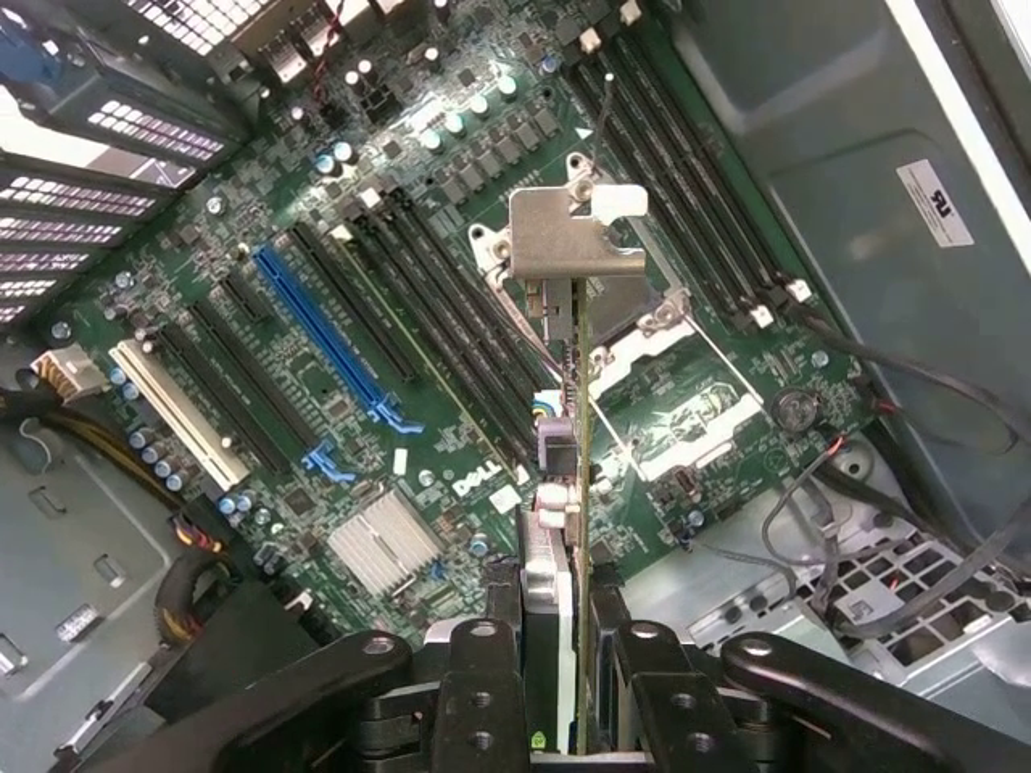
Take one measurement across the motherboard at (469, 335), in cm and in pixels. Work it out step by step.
Actual size ≈ 29.1 cm
Opposite edges: (291, 81), (635, 572)
Size in pixels = sqrt((635 - 291)^2 + (572 - 81)^2) = 600 px
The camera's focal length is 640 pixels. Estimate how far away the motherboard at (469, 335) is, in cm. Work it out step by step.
Distance from the camera = focal length * actual size / size in pixels = 640 * 29.1 / 600 = 31.0 cm
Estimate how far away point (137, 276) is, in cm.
30.4
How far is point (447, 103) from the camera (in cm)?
28.8
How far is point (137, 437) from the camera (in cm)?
31.4
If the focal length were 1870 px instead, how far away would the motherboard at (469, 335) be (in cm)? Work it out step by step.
Distance from the camera = focal length * actual size / size in pixels = 1870 * 29.1 / 600 = 90.7 cm
